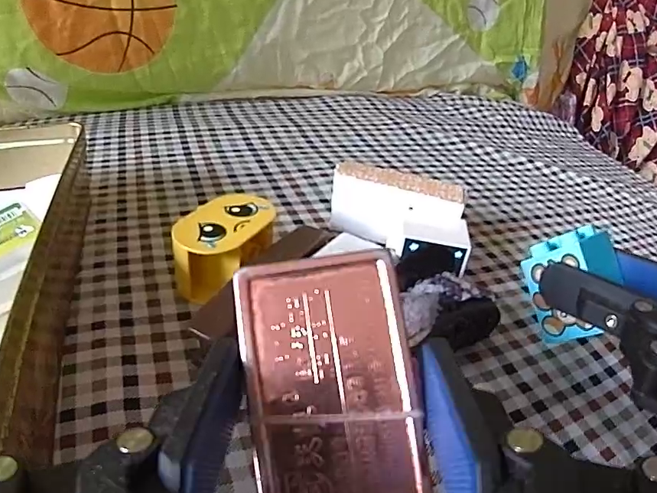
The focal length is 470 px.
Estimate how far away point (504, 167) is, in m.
0.429
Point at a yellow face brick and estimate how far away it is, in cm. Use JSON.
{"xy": [222, 246], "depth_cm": 20.7}
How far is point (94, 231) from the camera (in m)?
0.256
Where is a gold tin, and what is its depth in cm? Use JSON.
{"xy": [38, 261], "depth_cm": 15.3}
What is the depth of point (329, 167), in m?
0.370
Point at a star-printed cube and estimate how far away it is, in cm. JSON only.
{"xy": [432, 249], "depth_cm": 21.2}
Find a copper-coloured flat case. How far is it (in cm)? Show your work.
Position in the image: (336, 391)
Endpoints: (248, 410), (419, 388)
Apparent span = √((419 - 248)² + (410 - 388)²) = 172 px
Actual span ≈ 4.1 cm
Depth = focal length × actual span / apparent span = 470 × 4.1 / 172 = 11.2 cm
